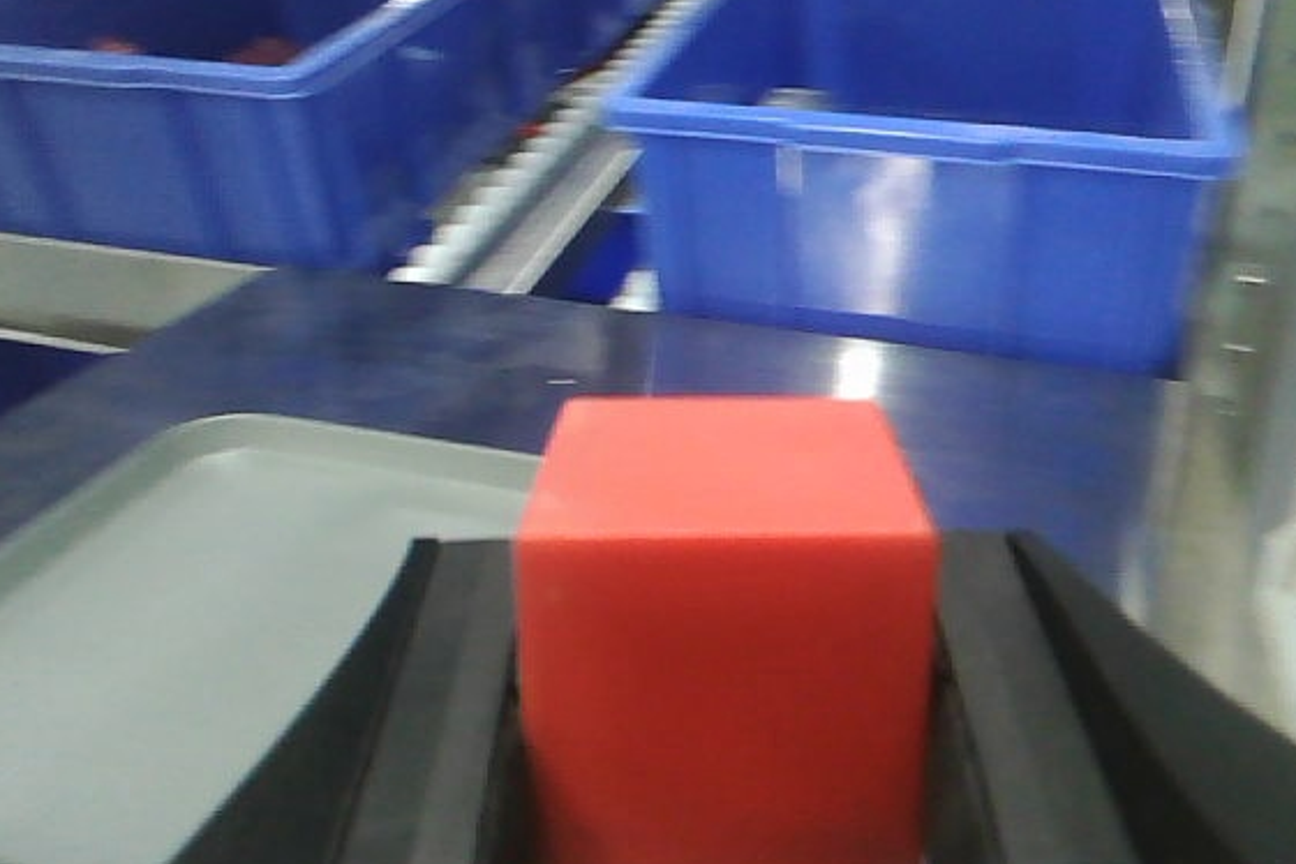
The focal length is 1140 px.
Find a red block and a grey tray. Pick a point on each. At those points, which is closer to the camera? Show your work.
Red block: pixel (726, 576), depth: about 8.8 cm
Grey tray: pixel (192, 622), depth: about 44.1 cm
Comparison: 8.8 < 44.1
Answer: red block
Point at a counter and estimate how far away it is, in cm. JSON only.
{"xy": [952, 414], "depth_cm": 59.7}
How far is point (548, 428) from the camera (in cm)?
58.0
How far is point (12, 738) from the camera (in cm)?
38.9
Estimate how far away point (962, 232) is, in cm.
65.3
